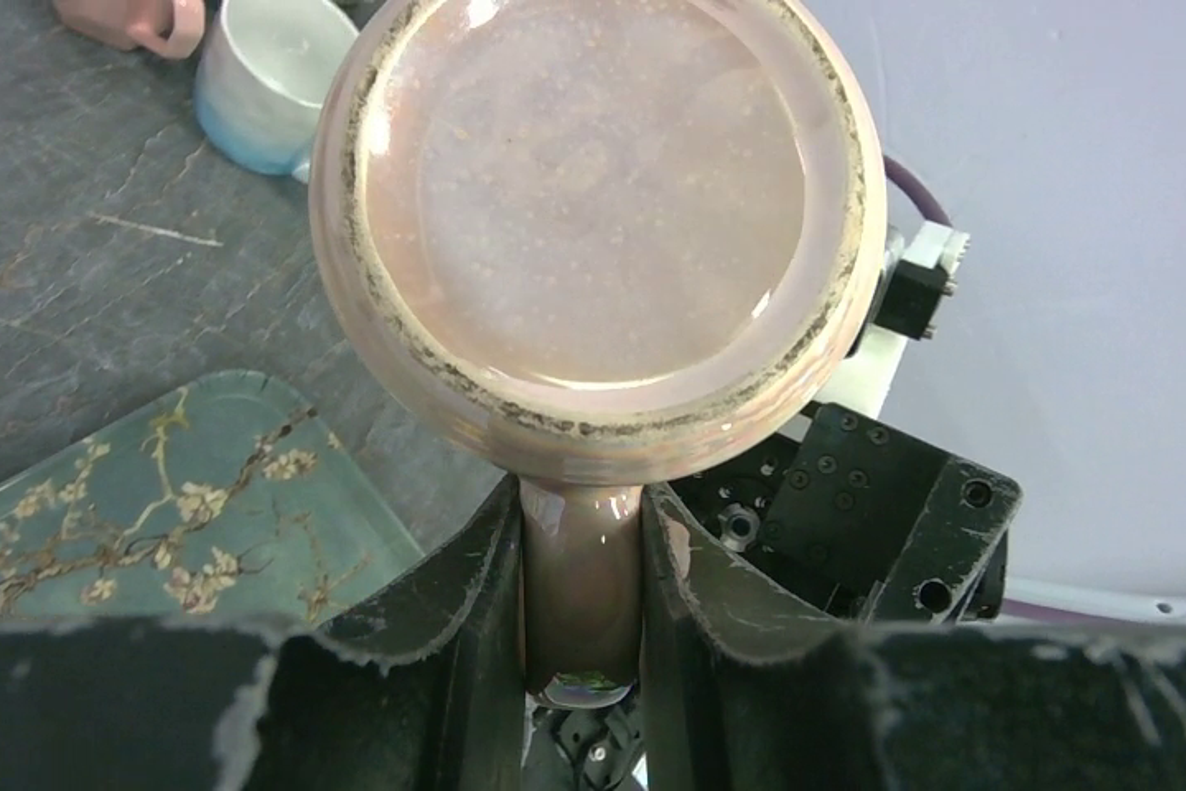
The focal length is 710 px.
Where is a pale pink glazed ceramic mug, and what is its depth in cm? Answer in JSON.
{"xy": [598, 193], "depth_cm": 10.3}
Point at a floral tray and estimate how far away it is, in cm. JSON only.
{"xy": [210, 510], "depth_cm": 39.0}
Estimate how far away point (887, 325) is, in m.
0.231
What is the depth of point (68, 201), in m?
0.394
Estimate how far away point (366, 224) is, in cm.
9.9
